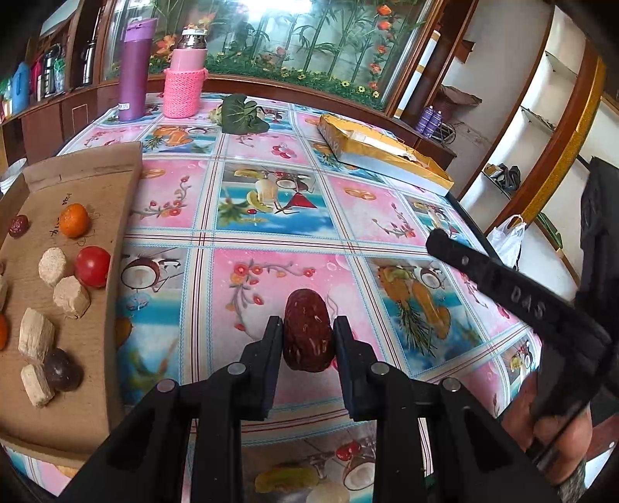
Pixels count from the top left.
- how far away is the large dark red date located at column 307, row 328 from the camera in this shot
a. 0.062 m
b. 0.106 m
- b
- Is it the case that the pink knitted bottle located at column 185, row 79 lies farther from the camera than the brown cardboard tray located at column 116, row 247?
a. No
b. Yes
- b
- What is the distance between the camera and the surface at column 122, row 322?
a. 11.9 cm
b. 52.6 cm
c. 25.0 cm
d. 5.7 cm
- a
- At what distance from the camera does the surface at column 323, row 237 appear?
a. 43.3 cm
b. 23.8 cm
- b
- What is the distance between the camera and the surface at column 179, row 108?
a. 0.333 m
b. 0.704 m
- a
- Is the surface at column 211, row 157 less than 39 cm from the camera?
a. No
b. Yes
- b
